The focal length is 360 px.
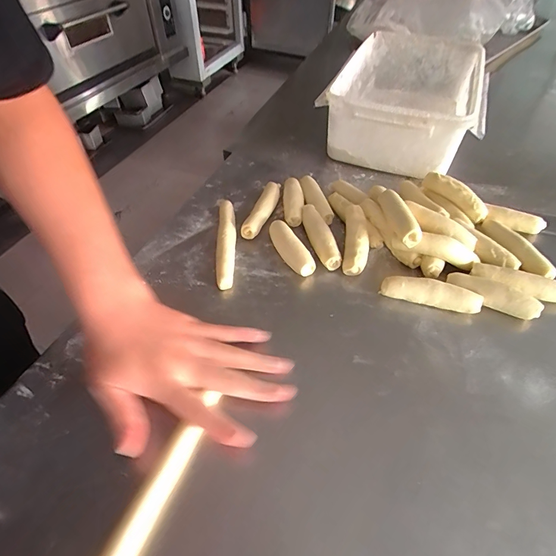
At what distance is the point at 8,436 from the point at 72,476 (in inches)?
3.08

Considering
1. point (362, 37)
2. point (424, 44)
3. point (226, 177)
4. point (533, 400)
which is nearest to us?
point (533, 400)

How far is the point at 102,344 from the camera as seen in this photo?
331 millimetres

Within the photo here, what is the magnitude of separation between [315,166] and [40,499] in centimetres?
57.9

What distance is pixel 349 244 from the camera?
465 millimetres

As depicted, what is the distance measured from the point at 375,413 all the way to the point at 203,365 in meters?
0.169

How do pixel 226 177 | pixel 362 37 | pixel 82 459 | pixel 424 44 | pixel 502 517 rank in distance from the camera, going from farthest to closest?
pixel 362 37 > pixel 424 44 > pixel 226 177 > pixel 82 459 > pixel 502 517

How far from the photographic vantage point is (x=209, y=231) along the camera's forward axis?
51.2 cm

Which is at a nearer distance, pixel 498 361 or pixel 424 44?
pixel 498 361

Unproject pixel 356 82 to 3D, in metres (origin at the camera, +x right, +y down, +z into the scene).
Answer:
(0.166, -0.415, 0.765)

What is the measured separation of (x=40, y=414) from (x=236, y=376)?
0.189 m

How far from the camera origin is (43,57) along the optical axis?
12.23 inches

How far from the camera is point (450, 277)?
0.441 meters

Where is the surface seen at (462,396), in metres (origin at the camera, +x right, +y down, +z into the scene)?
(0.179, 0.116, 0.351)

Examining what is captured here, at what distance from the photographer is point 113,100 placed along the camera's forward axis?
7.804 feet

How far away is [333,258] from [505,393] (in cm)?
22.9

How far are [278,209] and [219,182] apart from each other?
0.123 metres

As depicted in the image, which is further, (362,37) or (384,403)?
(362,37)

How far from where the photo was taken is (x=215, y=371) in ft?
1.115

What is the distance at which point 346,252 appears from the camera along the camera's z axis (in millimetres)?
460

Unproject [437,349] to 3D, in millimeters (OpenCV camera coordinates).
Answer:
(173, 78, 390)

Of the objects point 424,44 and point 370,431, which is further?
point 424,44

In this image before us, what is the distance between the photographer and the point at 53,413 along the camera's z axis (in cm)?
34.2
